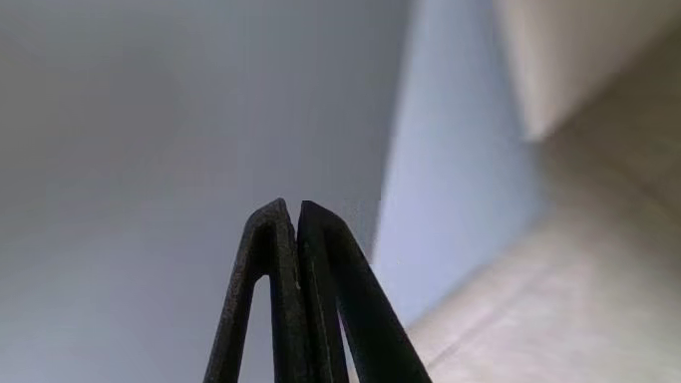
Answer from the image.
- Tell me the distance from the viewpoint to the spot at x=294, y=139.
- 63.7 cm from the camera.
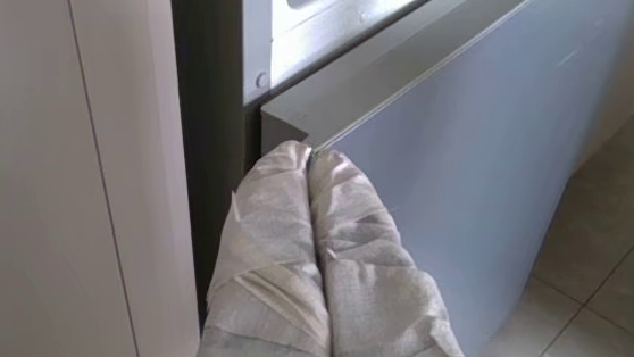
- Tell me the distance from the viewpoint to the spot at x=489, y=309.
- 111.4 cm from the camera.
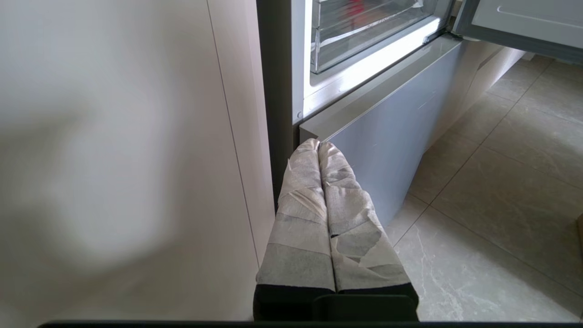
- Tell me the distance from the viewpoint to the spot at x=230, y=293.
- 67.3 cm from the camera.
